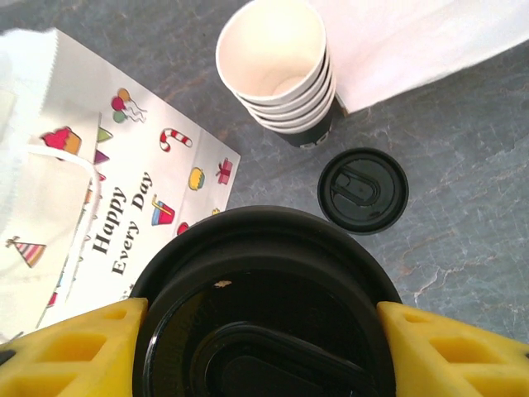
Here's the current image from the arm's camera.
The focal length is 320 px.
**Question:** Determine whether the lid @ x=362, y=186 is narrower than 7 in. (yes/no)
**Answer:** Yes

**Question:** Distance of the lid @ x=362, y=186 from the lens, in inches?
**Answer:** 12.5 in

